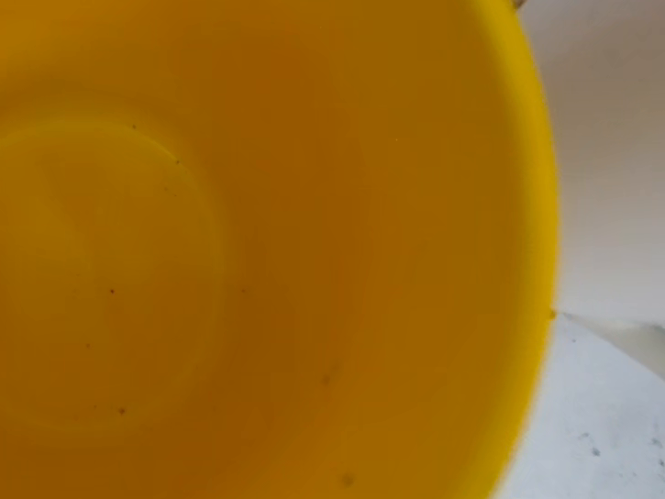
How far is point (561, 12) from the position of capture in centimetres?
13.8

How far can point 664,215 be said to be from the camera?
128 millimetres

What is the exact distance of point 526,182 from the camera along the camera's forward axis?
60mm

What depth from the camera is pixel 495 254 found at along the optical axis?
63 millimetres

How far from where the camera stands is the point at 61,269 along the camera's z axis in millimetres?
117

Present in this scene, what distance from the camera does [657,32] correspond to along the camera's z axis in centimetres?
11.6

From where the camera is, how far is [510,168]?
62 mm

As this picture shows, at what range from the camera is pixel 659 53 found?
0.379ft

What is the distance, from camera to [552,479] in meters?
0.215
